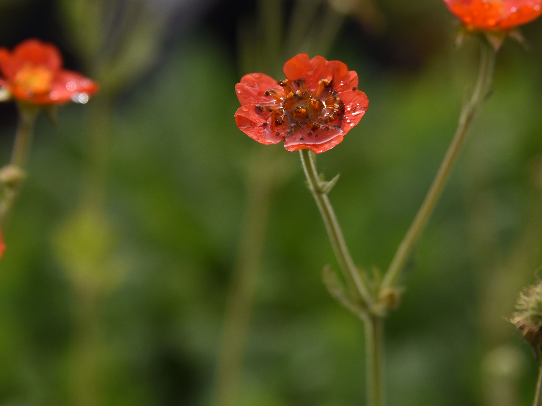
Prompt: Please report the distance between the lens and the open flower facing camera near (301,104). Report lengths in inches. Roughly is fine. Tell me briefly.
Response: That's 10 inches.

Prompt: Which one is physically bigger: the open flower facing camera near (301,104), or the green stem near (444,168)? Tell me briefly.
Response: In real life, the green stem.

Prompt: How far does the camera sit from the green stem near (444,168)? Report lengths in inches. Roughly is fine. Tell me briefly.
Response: It's 10 inches away.

